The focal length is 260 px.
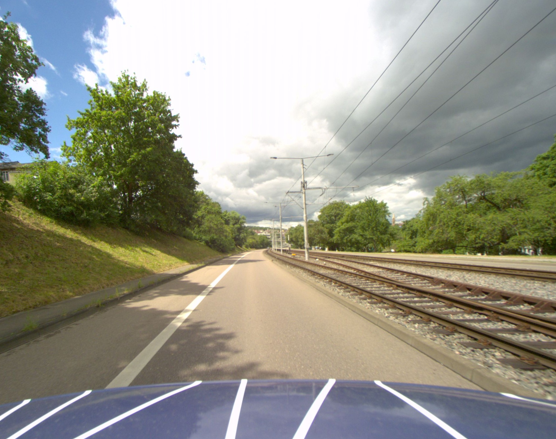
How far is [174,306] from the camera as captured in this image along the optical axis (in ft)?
23.5

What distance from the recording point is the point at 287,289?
1014cm

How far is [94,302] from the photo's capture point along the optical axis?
7.08 m

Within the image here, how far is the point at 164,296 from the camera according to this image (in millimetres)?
8597

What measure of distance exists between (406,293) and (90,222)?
65.7 ft

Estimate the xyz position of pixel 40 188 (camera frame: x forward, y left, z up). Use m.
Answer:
(14.17, 14.31, 1.90)

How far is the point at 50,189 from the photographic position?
14415 mm

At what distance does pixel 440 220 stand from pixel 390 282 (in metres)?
26.4

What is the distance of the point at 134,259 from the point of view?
15.6 meters

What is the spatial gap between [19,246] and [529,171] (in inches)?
1920

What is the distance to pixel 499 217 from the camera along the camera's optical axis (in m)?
29.2

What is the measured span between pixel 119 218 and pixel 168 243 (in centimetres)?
655

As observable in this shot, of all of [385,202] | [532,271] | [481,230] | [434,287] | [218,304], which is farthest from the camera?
[385,202]

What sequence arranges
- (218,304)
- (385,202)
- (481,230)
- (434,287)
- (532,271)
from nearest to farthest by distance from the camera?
(218,304) → (434,287) → (532,271) → (481,230) → (385,202)

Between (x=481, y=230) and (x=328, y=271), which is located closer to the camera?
(x=328, y=271)

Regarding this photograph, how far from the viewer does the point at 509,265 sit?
18.2 meters

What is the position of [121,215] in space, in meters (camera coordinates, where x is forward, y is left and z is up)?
(24.06, 15.54, 0.41)

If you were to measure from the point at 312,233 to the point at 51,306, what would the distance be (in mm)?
70189

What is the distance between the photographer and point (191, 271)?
16.7 metres

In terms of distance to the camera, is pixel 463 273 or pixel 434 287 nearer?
pixel 434 287

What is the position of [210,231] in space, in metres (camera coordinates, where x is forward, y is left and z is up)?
(47.26, 12.85, -2.17)

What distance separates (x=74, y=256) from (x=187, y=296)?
7246 millimetres

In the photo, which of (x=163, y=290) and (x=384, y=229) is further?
(x=384, y=229)
